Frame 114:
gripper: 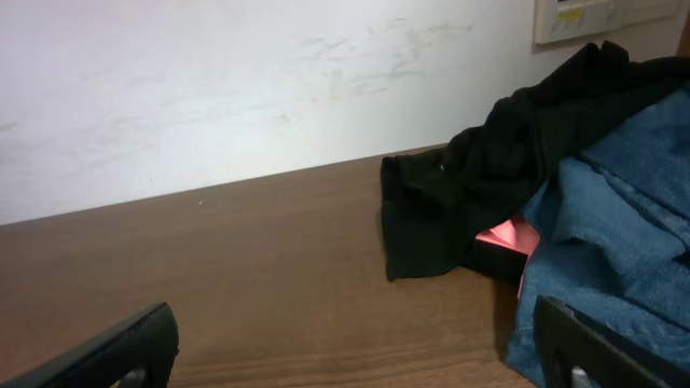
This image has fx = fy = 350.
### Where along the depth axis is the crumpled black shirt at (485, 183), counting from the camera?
~33.2 cm

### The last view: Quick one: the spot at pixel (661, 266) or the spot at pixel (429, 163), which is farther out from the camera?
the spot at pixel (429, 163)

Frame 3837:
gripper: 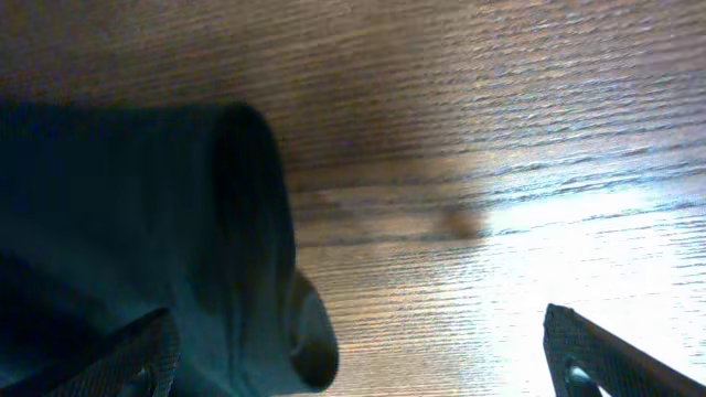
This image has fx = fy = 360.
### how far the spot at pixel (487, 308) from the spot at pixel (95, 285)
~14.1 cm

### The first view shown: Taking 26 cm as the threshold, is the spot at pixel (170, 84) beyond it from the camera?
yep

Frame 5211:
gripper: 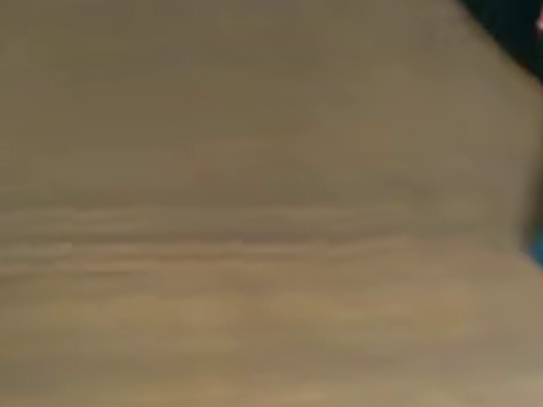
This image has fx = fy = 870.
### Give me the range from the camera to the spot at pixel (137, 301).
~45.6 cm

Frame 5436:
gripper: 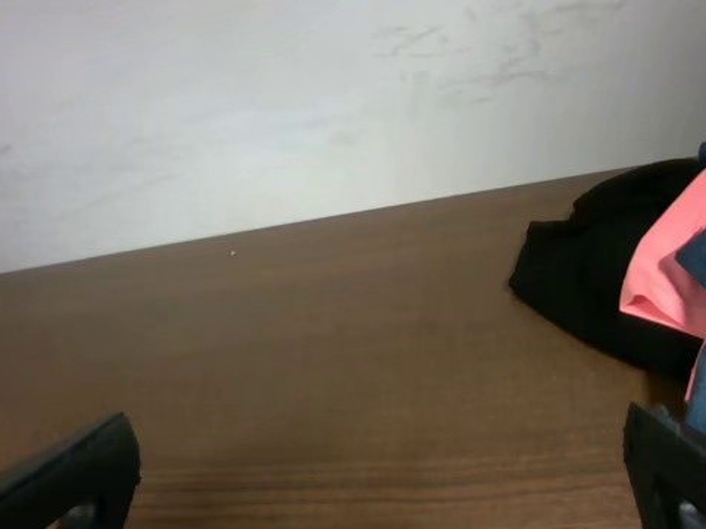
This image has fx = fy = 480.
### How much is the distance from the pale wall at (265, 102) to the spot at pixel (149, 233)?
~25.6 cm

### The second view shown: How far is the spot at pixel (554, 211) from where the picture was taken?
~11.5 cm

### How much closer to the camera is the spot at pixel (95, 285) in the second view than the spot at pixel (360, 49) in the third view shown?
36.3 cm

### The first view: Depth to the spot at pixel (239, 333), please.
~32.2 cm

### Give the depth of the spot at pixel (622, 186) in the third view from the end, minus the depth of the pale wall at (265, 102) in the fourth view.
-46.3 cm

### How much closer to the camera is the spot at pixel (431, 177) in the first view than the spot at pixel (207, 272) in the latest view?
21.2 cm

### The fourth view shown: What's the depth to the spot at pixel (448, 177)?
~60.2 cm

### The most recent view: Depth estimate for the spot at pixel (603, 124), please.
~55.6 cm

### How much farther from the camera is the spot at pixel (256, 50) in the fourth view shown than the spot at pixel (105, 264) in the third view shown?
8.5 cm

